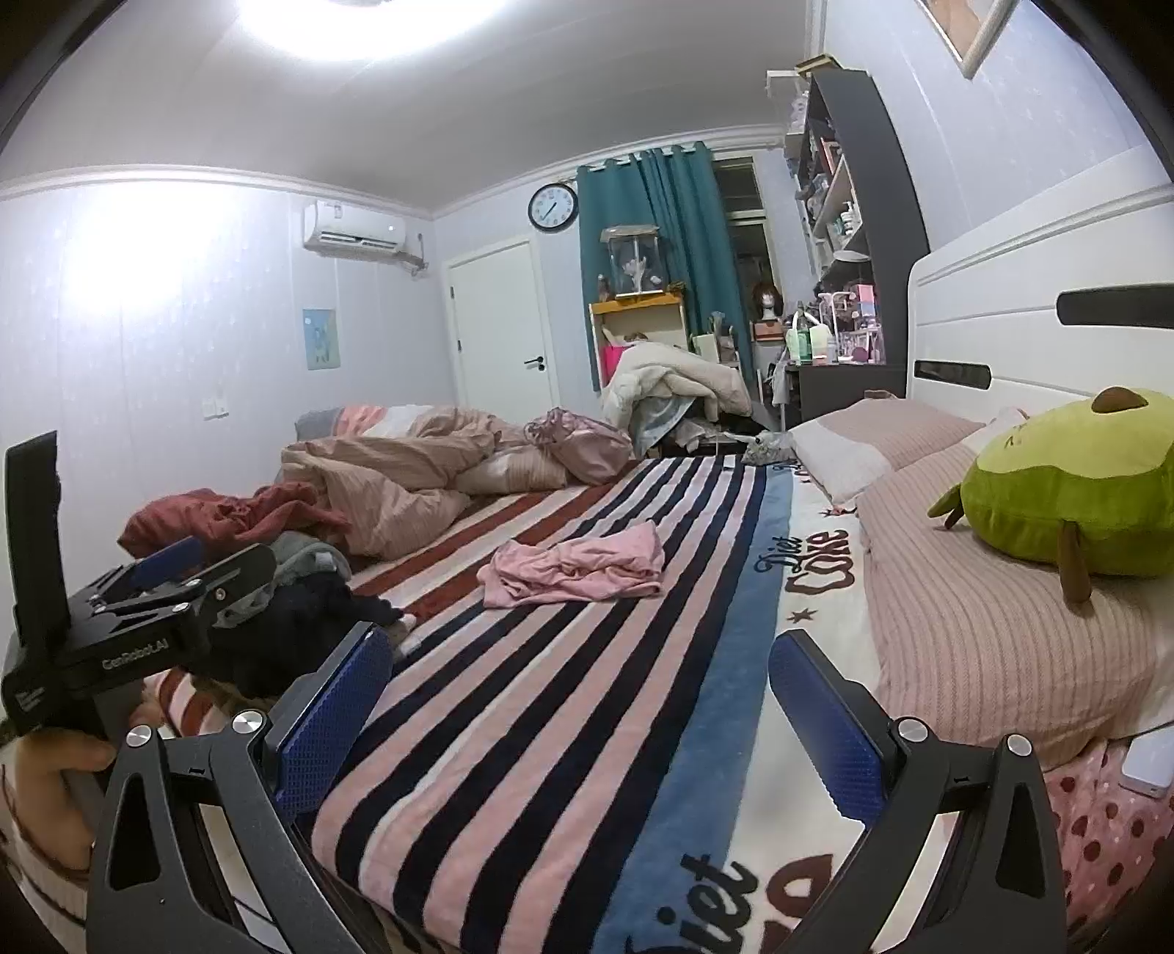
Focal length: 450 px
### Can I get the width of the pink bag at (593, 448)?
157 mm wide.

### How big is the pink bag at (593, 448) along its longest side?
It comes to about 264 mm.

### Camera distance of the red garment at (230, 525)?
318 mm.

